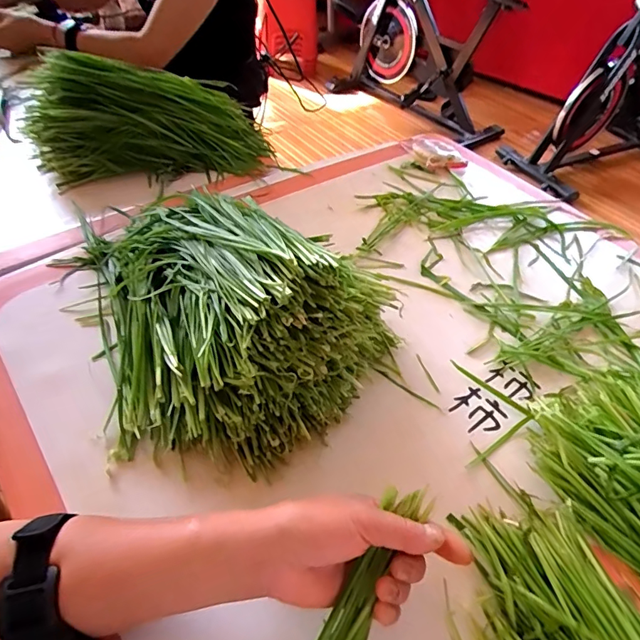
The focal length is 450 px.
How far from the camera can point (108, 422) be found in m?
0.393

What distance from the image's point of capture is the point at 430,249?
23.38 inches

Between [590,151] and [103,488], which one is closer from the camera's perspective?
[103,488]

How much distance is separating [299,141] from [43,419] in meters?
2.098

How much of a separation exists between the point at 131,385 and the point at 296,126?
6.644 feet

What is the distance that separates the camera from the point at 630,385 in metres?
0.429

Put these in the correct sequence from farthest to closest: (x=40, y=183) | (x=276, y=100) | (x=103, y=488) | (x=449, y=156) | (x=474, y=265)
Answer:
(x=276, y=100) > (x=449, y=156) > (x=40, y=183) > (x=474, y=265) > (x=103, y=488)

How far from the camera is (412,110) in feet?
7.932

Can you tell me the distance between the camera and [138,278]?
436mm

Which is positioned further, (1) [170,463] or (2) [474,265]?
(2) [474,265]

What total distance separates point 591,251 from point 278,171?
464 millimetres

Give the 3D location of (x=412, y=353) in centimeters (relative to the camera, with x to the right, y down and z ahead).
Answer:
(9.7, 3.5, 47.4)

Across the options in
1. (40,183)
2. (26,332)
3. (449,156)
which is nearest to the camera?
(26,332)

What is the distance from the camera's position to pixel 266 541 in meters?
0.275

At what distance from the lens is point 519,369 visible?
0.473m

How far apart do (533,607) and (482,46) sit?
2.464 meters

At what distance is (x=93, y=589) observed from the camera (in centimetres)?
26.7

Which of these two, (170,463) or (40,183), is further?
(40,183)

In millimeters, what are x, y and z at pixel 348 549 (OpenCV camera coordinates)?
(18, 141, 277)

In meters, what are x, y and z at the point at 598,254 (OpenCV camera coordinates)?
(0.386, -0.090, 0.626)

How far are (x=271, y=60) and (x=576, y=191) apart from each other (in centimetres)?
158.0

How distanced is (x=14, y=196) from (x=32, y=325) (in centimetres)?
36.5

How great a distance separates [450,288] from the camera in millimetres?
550
